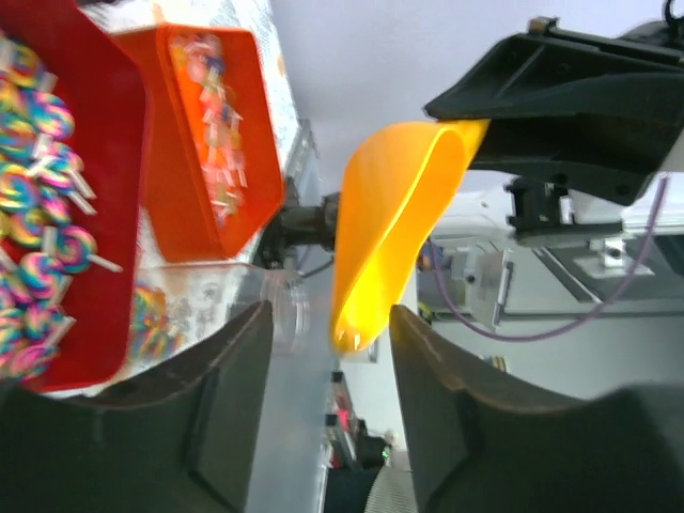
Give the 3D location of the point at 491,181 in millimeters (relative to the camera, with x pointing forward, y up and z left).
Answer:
(816, 155, -308)

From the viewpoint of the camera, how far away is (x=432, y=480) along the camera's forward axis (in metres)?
0.084

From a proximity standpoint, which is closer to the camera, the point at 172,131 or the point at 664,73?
the point at 664,73

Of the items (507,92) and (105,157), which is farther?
(105,157)

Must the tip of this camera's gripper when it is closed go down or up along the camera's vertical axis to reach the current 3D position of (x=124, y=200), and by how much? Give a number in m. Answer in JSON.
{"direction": "up", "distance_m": 0.053}

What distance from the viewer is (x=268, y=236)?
605 mm

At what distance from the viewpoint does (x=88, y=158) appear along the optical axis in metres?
0.256

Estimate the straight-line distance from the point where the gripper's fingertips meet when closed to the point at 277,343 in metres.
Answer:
0.138

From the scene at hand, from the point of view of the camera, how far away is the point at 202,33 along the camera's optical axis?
0.388m

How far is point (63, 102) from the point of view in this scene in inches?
9.93

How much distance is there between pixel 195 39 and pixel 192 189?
0.173m

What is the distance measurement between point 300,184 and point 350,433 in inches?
24.03

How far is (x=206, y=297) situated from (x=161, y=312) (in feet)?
0.155

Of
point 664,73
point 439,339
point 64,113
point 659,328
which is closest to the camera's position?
point 439,339

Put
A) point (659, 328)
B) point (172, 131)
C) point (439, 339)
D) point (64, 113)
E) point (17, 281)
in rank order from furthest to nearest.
point (659, 328), point (172, 131), point (64, 113), point (17, 281), point (439, 339)

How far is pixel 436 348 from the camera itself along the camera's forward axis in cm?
9.8

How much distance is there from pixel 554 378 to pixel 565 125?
114.98 inches

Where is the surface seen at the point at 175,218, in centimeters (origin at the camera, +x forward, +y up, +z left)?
(33.5, 3.4, 12.6)

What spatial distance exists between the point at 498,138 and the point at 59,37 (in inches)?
9.63

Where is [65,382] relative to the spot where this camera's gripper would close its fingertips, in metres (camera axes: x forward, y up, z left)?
(0.057, -0.043, 0.132)

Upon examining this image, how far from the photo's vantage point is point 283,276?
29.9 centimetres

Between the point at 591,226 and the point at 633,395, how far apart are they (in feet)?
1.968

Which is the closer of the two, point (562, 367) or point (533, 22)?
point (533, 22)

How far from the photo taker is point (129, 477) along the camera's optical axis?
0.054 m

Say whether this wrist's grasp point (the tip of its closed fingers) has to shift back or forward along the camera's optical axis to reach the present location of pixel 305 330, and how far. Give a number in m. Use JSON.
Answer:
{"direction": "forward", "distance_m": 0.155}

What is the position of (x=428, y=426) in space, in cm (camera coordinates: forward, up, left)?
(8.8, -3.5, -2.0)

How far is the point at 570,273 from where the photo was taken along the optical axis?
0.854 meters
